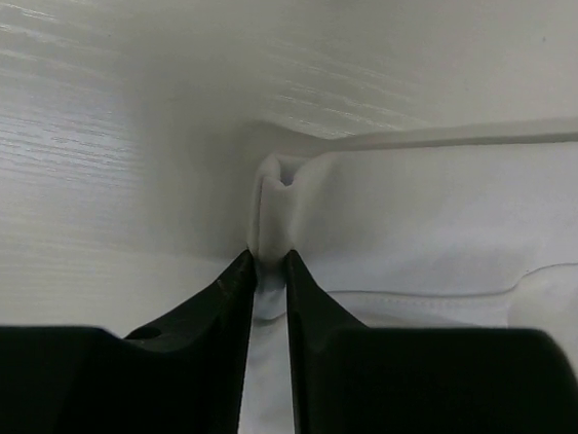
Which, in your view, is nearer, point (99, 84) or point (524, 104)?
point (99, 84)

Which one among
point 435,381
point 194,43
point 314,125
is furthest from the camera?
point 314,125

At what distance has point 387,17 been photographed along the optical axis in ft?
0.360

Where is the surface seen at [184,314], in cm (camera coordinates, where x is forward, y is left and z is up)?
(8.8, 2.3, -2.1)

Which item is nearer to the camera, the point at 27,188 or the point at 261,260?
the point at 27,188

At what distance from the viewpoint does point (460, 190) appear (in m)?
0.145

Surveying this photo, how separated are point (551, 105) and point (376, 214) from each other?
0.239 ft

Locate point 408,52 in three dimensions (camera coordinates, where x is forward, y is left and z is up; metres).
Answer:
(0.117, -0.035, 0.048)

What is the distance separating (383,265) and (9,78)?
0.131 m

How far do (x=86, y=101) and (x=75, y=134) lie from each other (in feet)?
0.034

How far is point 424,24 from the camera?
0.113m

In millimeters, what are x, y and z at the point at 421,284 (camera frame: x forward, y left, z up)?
(165, -54, -27)

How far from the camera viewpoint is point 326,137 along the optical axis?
12.7 centimetres

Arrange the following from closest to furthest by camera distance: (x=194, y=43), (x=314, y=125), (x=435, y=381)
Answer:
(x=435, y=381)
(x=194, y=43)
(x=314, y=125)

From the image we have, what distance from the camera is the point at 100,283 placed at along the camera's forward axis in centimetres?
14.0

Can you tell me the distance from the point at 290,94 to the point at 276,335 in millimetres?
94

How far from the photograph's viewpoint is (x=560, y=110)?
0.143 m

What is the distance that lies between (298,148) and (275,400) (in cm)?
11.6

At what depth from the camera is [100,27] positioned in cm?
9.5

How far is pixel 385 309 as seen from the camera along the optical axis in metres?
0.168

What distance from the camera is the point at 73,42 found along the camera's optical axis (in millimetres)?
96

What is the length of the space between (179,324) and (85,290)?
0.077m
